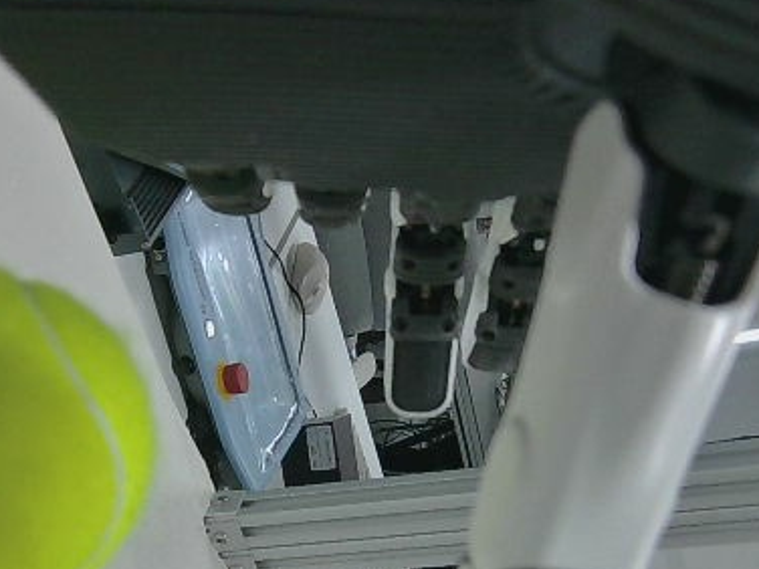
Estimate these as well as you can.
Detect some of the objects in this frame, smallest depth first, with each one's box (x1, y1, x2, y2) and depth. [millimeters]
1. red emergency stop button: [218, 361, 250, 395]; 834 mm
2. white round object: [289, 242, 329, 315]; 1212 mm

